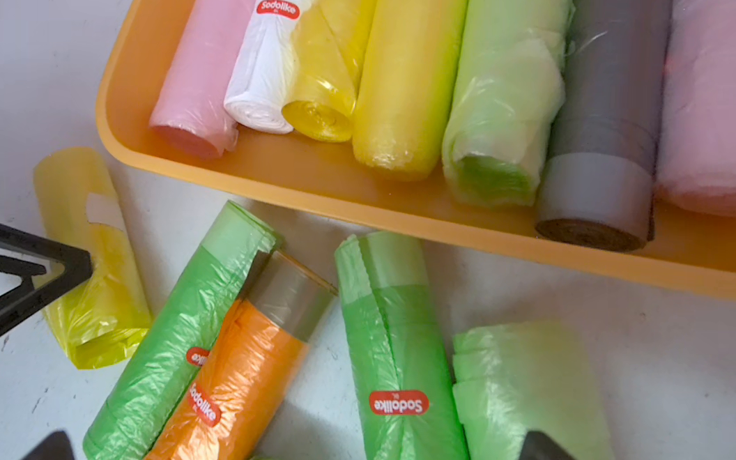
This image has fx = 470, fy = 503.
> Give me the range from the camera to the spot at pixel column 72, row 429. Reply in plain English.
Roughly 28.6 cm.
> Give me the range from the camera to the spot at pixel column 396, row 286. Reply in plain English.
Roughly 22.5 cm.
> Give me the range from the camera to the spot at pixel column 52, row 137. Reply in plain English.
Roughly 36.0 cm.
